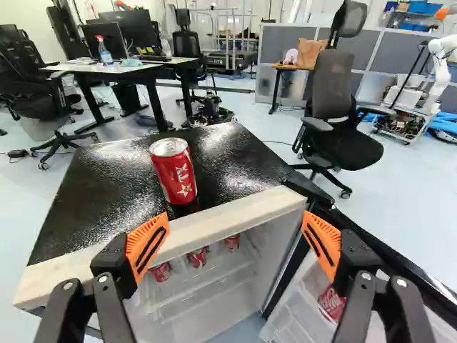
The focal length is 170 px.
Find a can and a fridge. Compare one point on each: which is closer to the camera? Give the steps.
Can: at (174, 171), depth: about 25.1 cm
Fridge: at (86, 204), depth: about 29.0 cm
Compare the depths: 25.1 < 29.0
Closer to the camera: can
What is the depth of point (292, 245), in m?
0.42
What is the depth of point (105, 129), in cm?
235.1
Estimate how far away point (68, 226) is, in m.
0.26
